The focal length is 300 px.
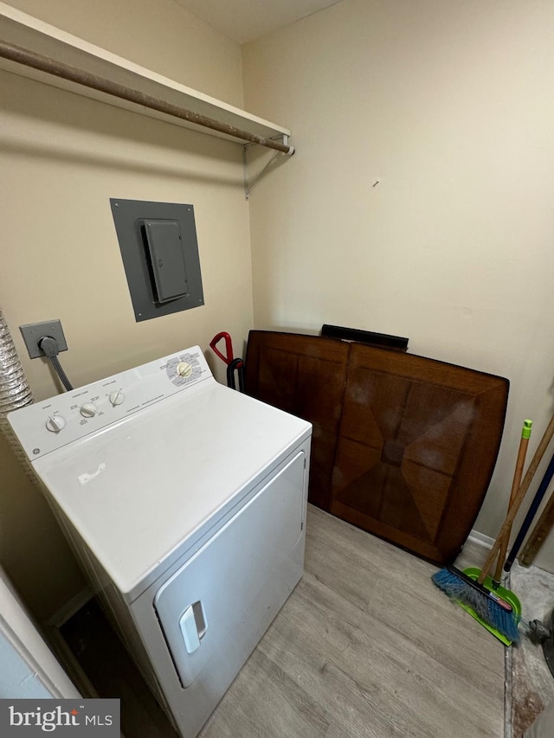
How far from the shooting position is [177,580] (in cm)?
73

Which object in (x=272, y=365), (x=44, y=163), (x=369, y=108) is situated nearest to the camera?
(x=44, y=163)

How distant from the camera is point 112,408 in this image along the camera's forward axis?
1.15 meters

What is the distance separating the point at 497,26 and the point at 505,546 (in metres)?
2.00

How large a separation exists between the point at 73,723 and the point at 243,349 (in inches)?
66.0

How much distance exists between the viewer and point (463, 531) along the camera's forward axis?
4.62 ft

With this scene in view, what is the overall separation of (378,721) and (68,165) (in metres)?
2.27

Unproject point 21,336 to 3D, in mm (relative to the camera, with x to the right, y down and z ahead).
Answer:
(-911, -117, 1077)

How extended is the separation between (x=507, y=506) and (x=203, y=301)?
1.90 meters

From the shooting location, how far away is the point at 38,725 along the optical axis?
584 millimetres

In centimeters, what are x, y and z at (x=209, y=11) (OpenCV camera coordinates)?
(-28, -148, 125)

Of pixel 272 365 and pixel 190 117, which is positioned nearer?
pixel 190 117

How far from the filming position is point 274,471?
0.98 metres

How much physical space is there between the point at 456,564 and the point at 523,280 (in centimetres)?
143

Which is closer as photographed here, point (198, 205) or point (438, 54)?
point (438, 54)

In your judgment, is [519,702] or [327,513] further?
[327,513]

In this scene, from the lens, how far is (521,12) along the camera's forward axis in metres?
0.98

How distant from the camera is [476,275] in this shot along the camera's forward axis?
129cm

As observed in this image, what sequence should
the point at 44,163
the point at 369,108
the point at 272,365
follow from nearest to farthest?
the point at 44,163 → the point at 369,108 → the point at 272,365

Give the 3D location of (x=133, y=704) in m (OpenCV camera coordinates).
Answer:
(-0.54, 1.26, 1.14)

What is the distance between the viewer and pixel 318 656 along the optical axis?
1.25 metres

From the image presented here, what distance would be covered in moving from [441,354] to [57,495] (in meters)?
1.61

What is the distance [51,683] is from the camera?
59 centimetres
